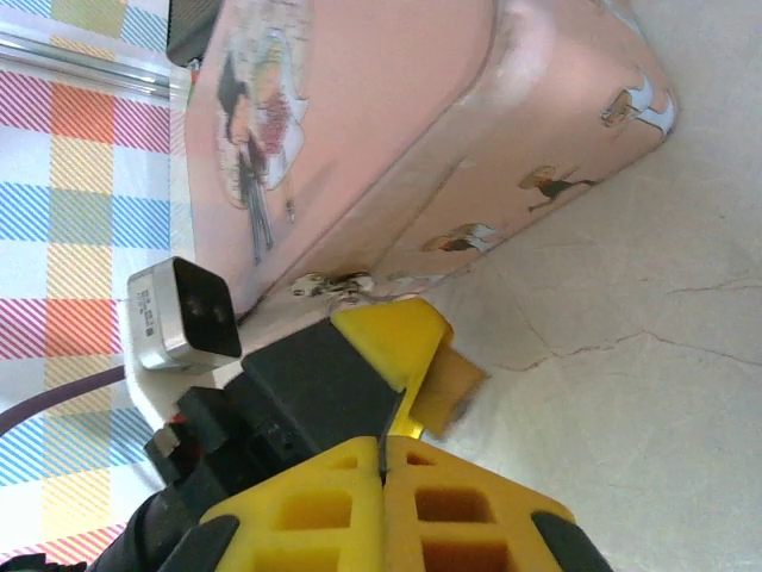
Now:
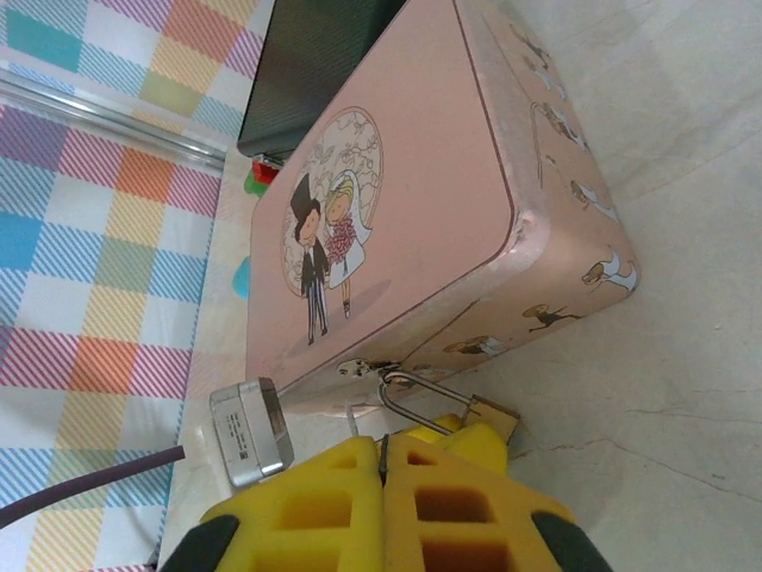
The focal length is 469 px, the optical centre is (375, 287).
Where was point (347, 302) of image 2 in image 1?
[290, 202]
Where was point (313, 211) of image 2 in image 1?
[241, 97]
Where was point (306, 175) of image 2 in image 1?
[229, 54]
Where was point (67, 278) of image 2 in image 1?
[18, 239]
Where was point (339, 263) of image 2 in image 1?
[277, 155]
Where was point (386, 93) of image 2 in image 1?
out of view
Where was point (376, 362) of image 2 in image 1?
[337, 276]
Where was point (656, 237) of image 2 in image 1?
[703, 45]
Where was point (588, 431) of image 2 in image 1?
[618, 326]
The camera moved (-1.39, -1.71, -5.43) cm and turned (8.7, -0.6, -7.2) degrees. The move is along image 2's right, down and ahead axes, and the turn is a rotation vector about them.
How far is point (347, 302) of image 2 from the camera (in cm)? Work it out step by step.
Same point in image 1: (290, 202)
Lens distortion: small
Corrected for the turn = (290, 202) rotated by (-8.7, 0.6, 7.2) degrees = (303, 265)
Shift in x = 303 - 347 = -44 px
Pixels from centre = 303 - 375 = -72 px
Depth = (focal length * move right - pixels from centre * move ahead) / shift = (469 * (-1.39) - (-72) * (-5.43)) / (-44) = (-651.91 - 390.96) / (-44) = -1042.87 / (-44) = 23.7 cm
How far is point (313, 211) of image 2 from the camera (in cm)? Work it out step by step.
Same point in image 1: (241, 97)
Lens distortion: small
Corrected for the turn = (241, 97) rotated by (-8.7, 0.6, 7.2) degrees = (272, 162)
Shift in y = 162 - 211 = -49 px
Pixels from centre = 162 - 287 = -125 px
Depth = (focal length * move down - pixels from centre * move ahead) / shift = (469 * (-1.71) - (-125) * (-5.43)) / (-49) = (-801.99 - 678.75) / (-49) = -1480.74 / (-49) = 30.2 cm
